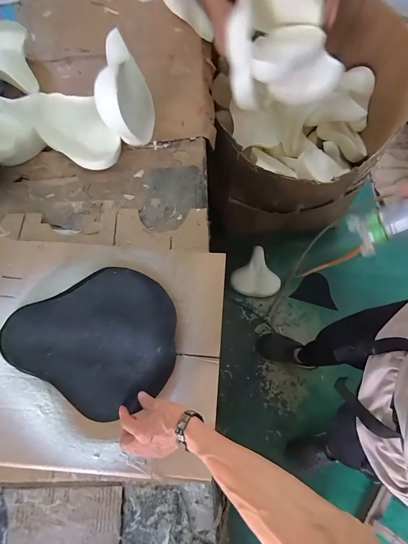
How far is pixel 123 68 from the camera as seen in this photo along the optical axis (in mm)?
674

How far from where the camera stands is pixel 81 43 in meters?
1.192

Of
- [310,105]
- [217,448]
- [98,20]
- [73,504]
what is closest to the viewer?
[217,448]

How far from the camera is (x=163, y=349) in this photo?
22.29 inches

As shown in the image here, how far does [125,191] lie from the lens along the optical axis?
0.786 m

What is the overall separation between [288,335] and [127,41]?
145.5cm

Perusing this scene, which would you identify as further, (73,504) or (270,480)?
(73,504)

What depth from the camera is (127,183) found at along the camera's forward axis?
31.10 inches

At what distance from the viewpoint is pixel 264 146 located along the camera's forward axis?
118.7 centimetres

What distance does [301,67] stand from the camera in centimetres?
87.0

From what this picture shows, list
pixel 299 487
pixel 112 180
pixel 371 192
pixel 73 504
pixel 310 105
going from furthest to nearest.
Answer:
pixel 371 192 → pixel 310 105 → pixel 112 180 → pixel 73 504 → pixel 299 487

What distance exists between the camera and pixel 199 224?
711 mm

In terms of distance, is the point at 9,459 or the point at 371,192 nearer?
the point at 9,459

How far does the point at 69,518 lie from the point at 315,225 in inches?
51.80

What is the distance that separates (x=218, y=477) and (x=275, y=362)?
998 mm

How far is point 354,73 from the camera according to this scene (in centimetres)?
117.7

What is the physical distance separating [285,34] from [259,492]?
1.213 m

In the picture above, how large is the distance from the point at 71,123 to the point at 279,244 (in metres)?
1.030

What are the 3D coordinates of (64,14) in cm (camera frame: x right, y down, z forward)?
(-56.9, -104.7, 113.4)

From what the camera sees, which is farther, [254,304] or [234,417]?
[254,304]

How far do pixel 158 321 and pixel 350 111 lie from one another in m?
1.187

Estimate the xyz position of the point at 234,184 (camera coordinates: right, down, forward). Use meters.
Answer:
(0.118, -0.341, 1.071)

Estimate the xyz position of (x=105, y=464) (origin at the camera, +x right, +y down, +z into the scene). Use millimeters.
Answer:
(-198, 387, 555)
